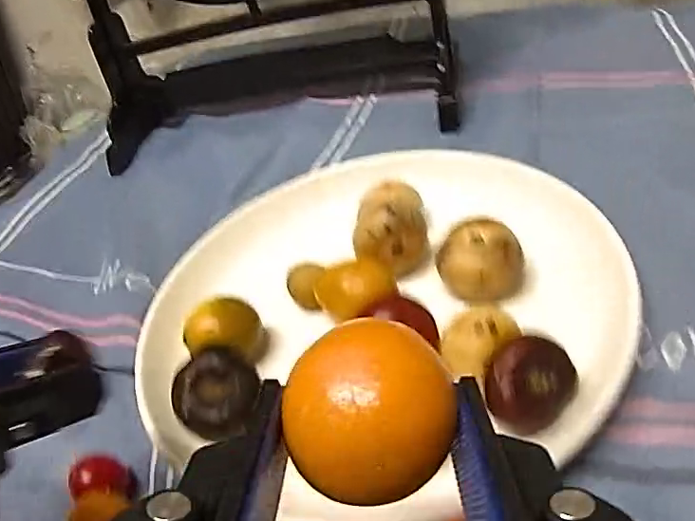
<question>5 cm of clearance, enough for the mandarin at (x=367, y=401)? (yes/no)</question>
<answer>Yes.</answer>
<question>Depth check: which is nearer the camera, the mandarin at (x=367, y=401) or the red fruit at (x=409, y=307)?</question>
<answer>I'd say the mandarin.</answer>
